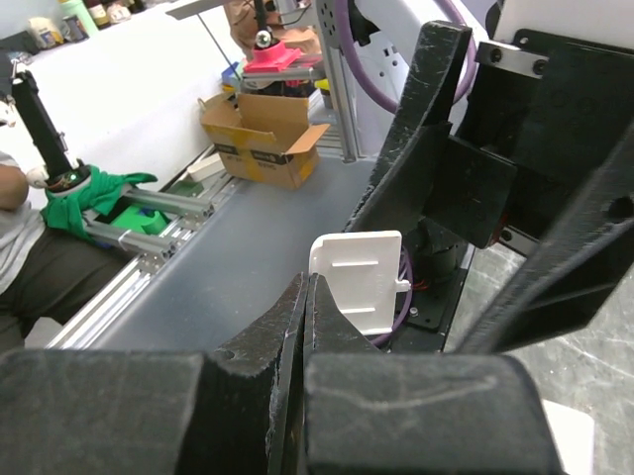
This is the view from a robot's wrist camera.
### Camera-to-point 44,304 range in inches? Just the number.
31.5

### What is the distance between the camera and point 62,142 in inches? Just the number.
34.6

### From the camera's viewpoint, is point 102,162 closer in than point 595,304?
nope

### Which is nearer to the camera, would you say: point 466,201 or point 113,258?
point 466,201

